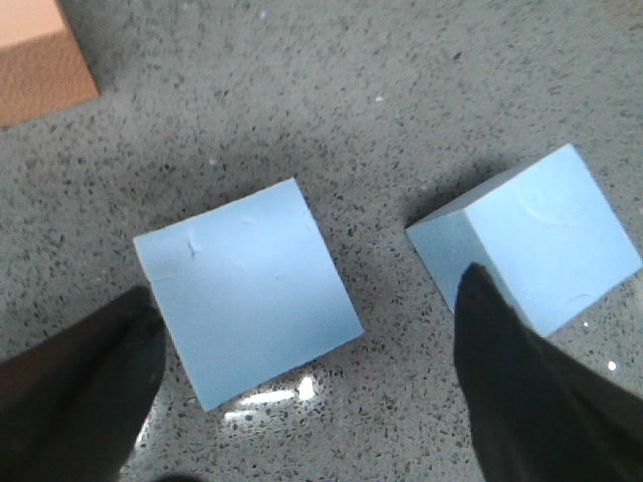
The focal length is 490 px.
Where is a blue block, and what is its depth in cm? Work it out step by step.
Pixel: (248, 290)
Endpoints: (213, 210), (283, 371)
Size in pixels = sqrt((283 - 213)**2 + (371 - 210)**2) = 176 px
True size ~ 5.8 cm
Distance from the camera = focal length * true size / size in pixels = 490 * 5.8 / 176 = 16.1 cm
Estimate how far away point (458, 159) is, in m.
0.257
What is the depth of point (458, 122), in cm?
26.1
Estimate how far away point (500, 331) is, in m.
0.091
